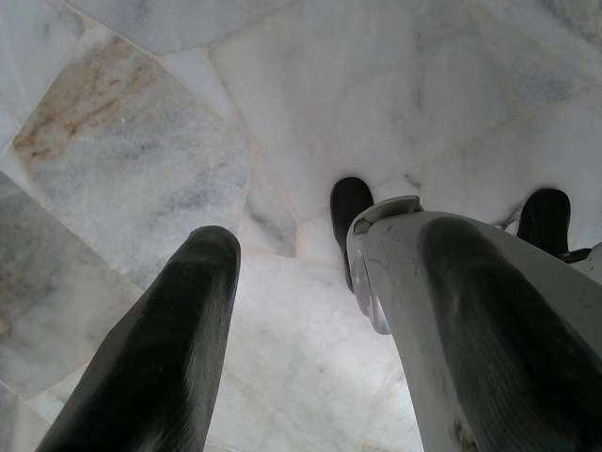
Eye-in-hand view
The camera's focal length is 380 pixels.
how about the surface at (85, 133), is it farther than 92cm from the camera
no
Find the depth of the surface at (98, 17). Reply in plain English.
59.4cm.
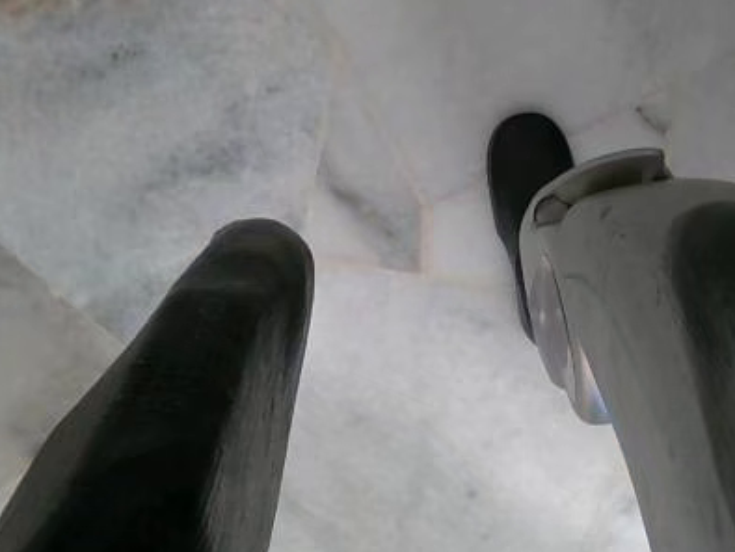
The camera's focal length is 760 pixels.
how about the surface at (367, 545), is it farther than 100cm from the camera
no
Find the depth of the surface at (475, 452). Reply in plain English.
65.6cm.
